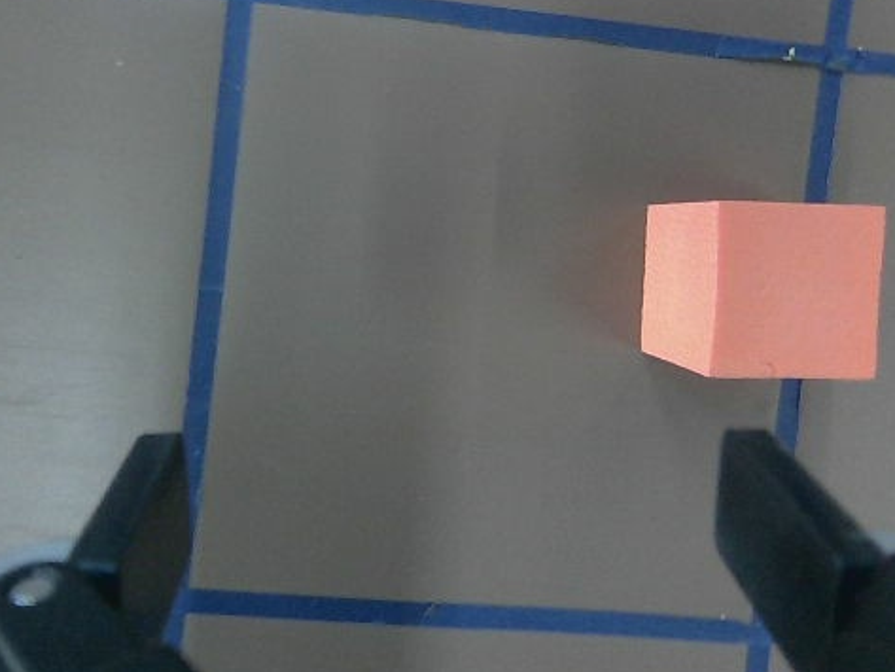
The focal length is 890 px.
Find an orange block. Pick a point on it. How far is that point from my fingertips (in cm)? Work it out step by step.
Where the fingertips would meet: at (450, 456), depth ≈ 15.9 cm
Orange block: at (759, 290), depth ≈ 30.0 cm
Forward = object depth - fingertip depth = 30.0 - 15.9 = 14.1 cm
Right of the fingertips ≈ 11.5 cm
Down from the fingertips ≈ -2.2 cm
Distance = √(forward² + right² + down²) = √(14.1² + 11.5² + (-2.2)²) = 18.3 cm
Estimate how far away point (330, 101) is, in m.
0.346
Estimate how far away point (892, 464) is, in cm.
37.0
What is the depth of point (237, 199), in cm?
34.4
